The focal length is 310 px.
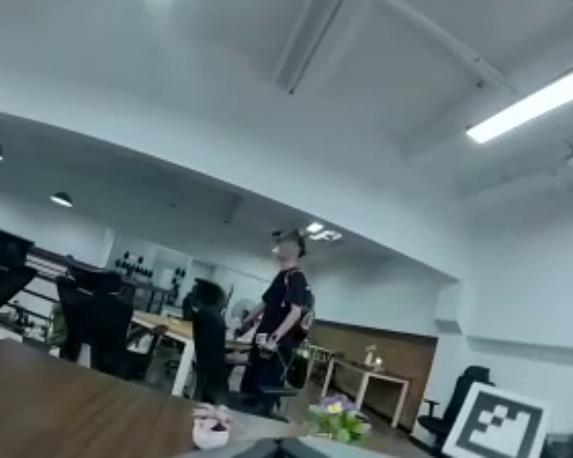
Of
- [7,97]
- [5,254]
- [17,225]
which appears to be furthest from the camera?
[17,225]

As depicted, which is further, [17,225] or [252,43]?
[17,225]

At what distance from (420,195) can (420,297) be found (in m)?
1.617

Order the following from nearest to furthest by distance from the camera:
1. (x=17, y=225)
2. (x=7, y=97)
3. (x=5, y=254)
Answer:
(x=5, y=254)
(x=7, y=97)
(x=17, y=225)

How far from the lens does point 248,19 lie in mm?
2594

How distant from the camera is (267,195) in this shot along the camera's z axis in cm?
295.9

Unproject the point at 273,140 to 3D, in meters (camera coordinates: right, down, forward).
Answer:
(-0.128, -0.901, 3.091)

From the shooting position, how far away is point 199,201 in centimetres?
456.5

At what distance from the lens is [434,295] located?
13.231ft

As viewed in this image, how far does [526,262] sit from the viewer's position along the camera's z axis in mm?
2802

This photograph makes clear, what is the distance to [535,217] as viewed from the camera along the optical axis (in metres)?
2.877

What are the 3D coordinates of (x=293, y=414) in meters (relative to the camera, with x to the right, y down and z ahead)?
(0.112, 2.239, 3.305)

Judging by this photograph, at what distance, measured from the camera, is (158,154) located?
2.734 metres

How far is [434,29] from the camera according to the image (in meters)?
1.819

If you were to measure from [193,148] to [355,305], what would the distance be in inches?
162.90

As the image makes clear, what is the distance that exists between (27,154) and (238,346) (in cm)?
481.5

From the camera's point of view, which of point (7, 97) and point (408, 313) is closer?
point (7, 97)

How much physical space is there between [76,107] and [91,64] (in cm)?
50.9

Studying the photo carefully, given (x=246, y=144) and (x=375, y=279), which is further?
(x=375, y=279)

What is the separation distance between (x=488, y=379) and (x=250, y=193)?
10.456 ft

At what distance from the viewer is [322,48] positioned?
2.601 metres

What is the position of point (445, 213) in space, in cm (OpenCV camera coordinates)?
(192.8, -22.5, 358.4)

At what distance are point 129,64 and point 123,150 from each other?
94.4 cm
